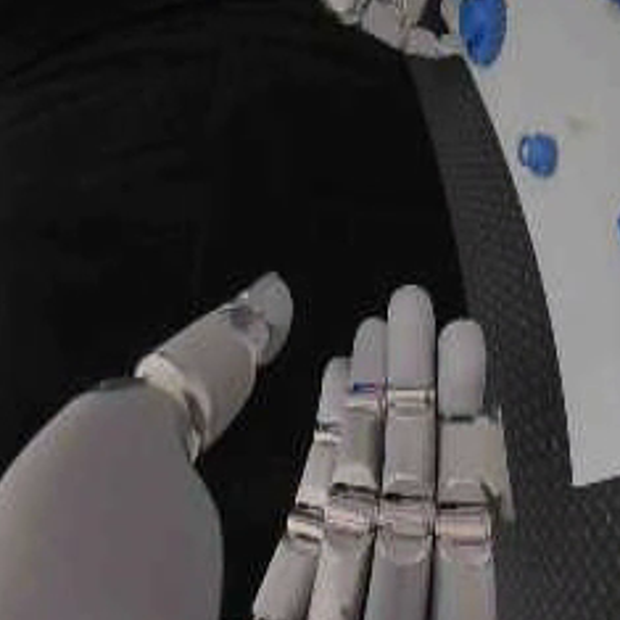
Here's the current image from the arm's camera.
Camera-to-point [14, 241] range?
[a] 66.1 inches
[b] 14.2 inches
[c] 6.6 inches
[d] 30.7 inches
[d]

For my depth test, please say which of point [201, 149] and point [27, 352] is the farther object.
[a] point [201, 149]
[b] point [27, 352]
[a]

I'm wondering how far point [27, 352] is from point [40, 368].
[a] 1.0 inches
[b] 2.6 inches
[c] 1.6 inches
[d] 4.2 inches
[b]

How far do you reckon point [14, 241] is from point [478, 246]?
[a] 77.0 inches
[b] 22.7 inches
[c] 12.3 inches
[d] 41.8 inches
[d]

